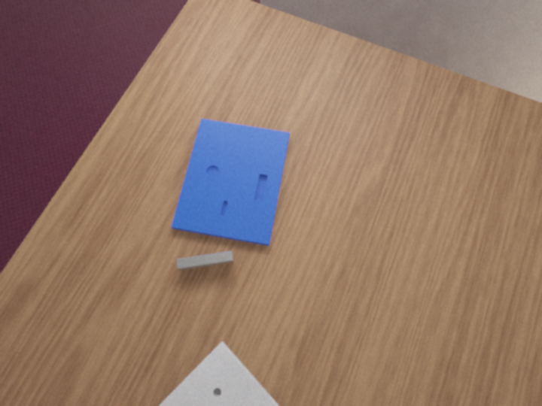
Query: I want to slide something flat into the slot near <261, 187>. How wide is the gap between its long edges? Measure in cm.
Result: 1
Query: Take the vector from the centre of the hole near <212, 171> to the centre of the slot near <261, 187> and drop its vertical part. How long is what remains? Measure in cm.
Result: 7
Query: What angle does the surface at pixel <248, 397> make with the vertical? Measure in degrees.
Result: 90
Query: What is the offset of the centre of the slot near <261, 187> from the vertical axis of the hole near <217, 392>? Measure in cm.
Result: 23
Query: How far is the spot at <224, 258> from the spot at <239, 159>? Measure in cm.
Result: 13
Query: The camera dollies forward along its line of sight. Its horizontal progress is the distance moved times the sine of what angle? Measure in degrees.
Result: 18
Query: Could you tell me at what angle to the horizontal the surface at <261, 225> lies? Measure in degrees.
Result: 0
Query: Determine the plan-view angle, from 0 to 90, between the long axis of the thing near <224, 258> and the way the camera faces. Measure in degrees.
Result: 82
